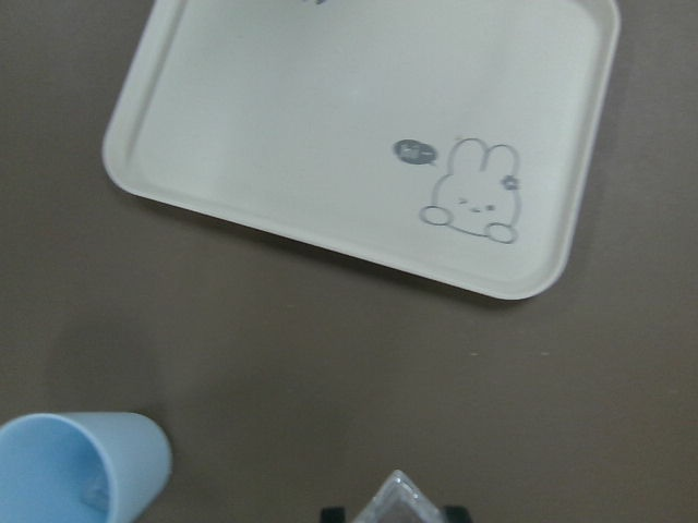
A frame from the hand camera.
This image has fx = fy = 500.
The spot at pixel (180, 97) is less than 10 cm from camera, true? Format: JSON
Answer: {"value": false}
I need the actual distance from the spot at pixel (180, 97) to the spot at pixel (438, 403), not the on-screen one. Use cm. Format: JSON
Answer: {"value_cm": 26.9}
Report the depth value at the spot at pixel (615, 68). Use cm. Format: JSON
Answer: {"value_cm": 32.6}
Depth to the spot at pixel (429, 228), please. Use cm. Format: JSON
Answer: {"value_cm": 32.1}
